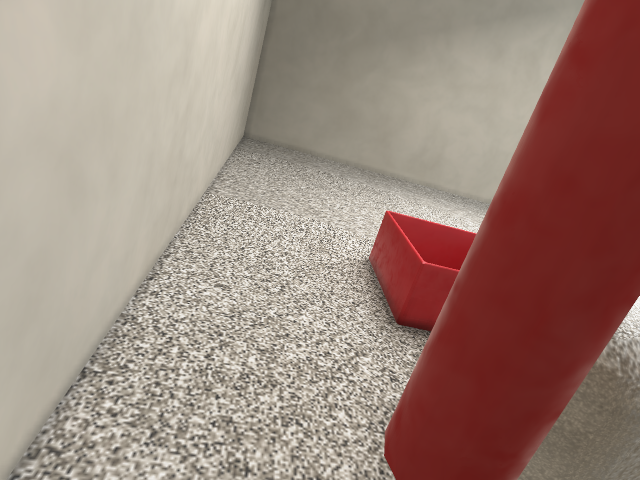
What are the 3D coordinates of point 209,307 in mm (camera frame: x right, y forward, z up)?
(-288, 1041, -176)

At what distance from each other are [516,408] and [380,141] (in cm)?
348.1

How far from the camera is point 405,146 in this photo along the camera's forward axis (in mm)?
3554

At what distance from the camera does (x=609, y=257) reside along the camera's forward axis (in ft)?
0.558

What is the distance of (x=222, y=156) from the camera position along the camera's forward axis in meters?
2.224

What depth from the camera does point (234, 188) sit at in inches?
79.57

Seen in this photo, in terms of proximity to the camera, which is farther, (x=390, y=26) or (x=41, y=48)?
(x=390, y=26)

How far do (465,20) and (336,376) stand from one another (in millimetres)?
3266

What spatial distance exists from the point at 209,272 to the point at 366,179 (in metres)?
2.206

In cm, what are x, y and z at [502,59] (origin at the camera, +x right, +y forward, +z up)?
(151.9, 332.9, 150.2)

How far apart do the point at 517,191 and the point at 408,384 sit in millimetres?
141

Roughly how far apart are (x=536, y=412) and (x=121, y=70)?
0.671 meters

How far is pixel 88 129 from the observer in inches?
21.44

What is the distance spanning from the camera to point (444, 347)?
223 millimetres

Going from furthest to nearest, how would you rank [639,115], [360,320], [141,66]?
[360,320] → [141,66] → [639,115]

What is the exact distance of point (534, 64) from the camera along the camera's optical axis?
3.363 meters

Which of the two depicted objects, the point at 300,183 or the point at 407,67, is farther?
the point at 407,67

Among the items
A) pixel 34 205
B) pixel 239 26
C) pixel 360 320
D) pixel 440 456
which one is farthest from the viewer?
pixel 239 26

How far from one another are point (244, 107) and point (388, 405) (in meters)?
2.484

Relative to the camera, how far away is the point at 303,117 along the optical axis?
133.64 inches

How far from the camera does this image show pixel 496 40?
326.9cm

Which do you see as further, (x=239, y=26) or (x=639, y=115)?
(x=239, y=26)

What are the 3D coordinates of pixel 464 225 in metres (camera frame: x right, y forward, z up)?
(0.979, 2.709, 0.098)
